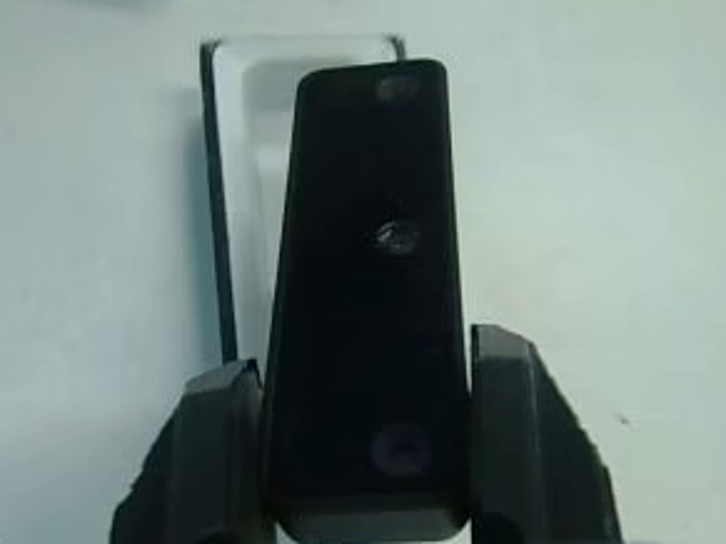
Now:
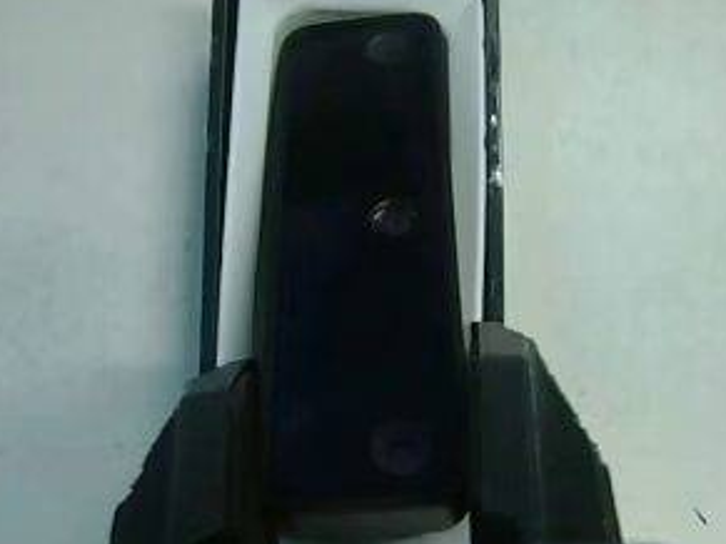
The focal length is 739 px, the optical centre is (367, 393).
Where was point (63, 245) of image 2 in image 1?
[84, 271]
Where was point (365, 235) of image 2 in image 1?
moved
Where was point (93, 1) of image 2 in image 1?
[94, 91]
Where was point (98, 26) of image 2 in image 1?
[100, 108]
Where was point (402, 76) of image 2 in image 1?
moved
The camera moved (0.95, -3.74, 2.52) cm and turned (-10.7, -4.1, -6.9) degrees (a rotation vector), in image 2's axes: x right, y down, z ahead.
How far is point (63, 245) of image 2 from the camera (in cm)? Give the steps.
Same point in image 1: (84, 271)
Lens distortion: small
Corrected for the turn = (84, 271) rotated by (10.7, 4.1, 6.9) degrees = (155, 96)
Shift in y = 96 - 245 = -149 px
Pixels from centre = 96 - 393 = -297 px
Depth = (focal length * move down - pixels from centre * move ahead) / shift = (739 * (-3.74) - (-297) * 2.52) / (-149) = (-2763.86 - (-748.44)) / (-149) = -2015.42 / (-149) = 13.5 cm
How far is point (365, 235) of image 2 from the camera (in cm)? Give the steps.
Same point in image 1: it moved, so can't triangulate
Estimated depth ~ 11.1 cm
